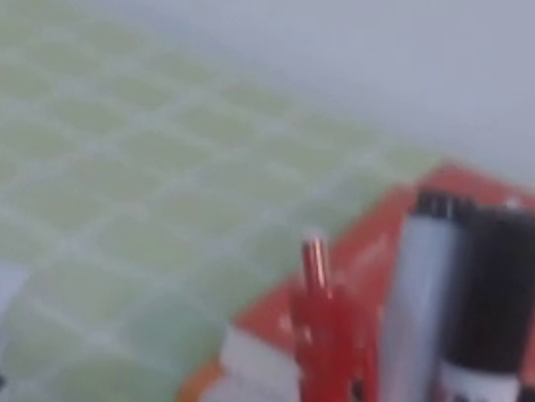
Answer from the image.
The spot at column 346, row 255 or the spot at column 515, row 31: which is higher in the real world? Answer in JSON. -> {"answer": "spot at column 515, row 31"}
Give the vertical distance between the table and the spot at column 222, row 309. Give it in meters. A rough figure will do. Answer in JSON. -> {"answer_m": 0.00}
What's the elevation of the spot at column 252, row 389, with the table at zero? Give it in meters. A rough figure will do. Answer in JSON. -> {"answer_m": 0.02}
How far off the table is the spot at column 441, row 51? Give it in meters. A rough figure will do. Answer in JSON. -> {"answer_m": 0.04}
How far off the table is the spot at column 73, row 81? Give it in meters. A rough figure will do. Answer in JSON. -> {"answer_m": 0.00}
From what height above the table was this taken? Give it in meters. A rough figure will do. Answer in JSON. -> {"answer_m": 0.26}
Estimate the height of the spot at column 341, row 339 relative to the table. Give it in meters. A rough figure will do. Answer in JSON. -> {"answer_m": 0.12}
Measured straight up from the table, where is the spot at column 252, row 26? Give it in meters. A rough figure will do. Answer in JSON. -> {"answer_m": 0.02}
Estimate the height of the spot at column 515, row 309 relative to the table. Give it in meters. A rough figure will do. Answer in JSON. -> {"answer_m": 0.13}
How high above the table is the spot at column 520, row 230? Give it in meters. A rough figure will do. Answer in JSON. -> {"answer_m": 0.15}
